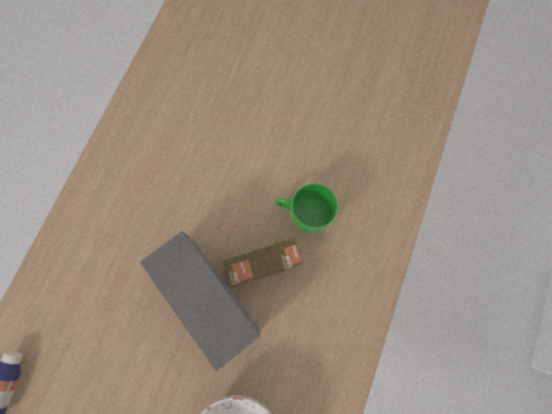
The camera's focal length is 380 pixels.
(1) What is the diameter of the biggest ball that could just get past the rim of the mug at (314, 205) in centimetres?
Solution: 8.4
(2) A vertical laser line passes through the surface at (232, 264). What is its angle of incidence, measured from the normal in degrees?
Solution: 0
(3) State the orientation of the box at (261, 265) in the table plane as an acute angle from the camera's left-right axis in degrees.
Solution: 17
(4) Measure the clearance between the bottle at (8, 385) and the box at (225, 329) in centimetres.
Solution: 28.3
